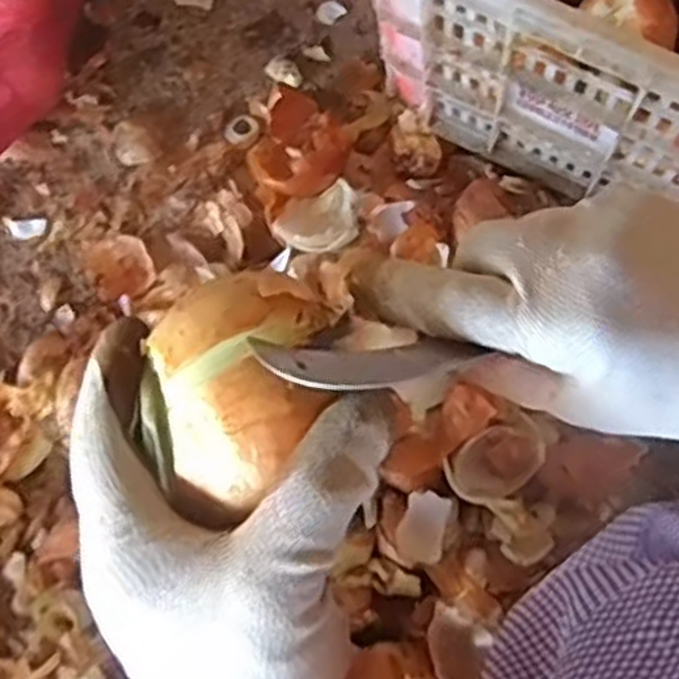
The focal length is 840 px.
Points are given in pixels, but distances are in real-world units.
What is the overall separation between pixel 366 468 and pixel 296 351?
0.041m

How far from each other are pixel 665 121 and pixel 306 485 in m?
0.422

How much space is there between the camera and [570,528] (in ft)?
2.241

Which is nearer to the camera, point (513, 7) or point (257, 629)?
point (257, 629)

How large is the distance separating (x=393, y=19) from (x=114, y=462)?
0.438 meters

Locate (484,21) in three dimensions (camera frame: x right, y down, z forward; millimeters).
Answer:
(100, -220, 545)

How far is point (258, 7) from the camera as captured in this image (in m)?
0.861

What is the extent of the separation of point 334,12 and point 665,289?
0.668 meters

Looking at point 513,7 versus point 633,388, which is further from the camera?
point 513,7

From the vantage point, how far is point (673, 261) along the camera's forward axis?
27.9 cm

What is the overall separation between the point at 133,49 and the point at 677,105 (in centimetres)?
57.8

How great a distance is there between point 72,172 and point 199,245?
157 mm

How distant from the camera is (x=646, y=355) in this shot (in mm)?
271

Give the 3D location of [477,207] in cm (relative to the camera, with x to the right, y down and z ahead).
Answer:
(11.8, -11.3, 69.6)

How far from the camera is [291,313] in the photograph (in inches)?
11.17

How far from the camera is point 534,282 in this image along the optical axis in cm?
27.5

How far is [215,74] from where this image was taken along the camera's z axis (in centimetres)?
84.8

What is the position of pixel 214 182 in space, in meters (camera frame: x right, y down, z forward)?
(-0.114, -0.150, 0.794)

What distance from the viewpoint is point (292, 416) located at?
0.898 feet

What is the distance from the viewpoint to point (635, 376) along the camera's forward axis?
275 millimetres
